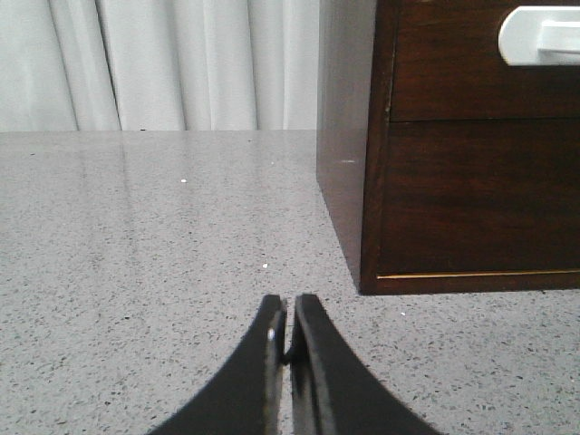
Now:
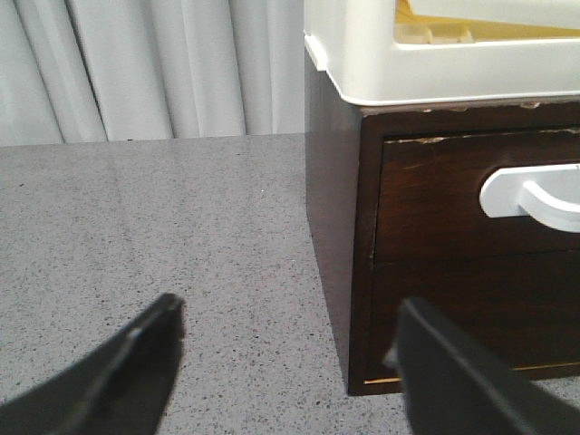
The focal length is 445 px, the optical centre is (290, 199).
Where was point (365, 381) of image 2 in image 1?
[378, 276]
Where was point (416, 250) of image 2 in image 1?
[434, 105]
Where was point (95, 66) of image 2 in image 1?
[116, 54]
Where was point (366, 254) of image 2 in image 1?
[383, 106]
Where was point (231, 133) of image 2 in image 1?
[243, 127]
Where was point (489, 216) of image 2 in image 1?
[509, 63]
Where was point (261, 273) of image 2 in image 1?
[269, 214]
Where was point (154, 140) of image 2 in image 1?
[167, 130]
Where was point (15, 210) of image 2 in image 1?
[24, 170]
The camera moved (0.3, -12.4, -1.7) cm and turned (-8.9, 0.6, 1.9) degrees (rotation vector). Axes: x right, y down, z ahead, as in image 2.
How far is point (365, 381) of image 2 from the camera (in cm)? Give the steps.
In image 1: (378, 276)
Lens distortion: small
Without the rotation = (378, 276) rotated by (8.9, -0.6, -1.9) degrees = (373, 203)
Disparity in y = 203 - 381 = -178 px
Pixels from centre = 203 - 199 = 4 px
Depth = (focal length * move down - pixels from centre * move ahead) / disparity = (445 * (-12.4) - 4 * (-1.7)) / (-178) = (-5518 - (-6.8)) / (-178) = -5511.2 / (-178) = 31.0 cm
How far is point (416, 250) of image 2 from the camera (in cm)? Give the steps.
In image 1: (434, 105)
Lens distortion: small
Without the rotation = (434, 105) rotated by (8.9, -0.6, -1.9) degrees = (431, 25)
Disparity in y = 25 - 250 = -225 px
Pixels from centre = 25 - 199 = -174 px
Depth = (focal length * move down - pixels from centre * move ahead) / disparity = (445 * (-12.4) - (-174) * (-1.7)) / (-225) = (-5518 - 295.8) / (-225) = -5813.8 / (-225) = 25.8 cm
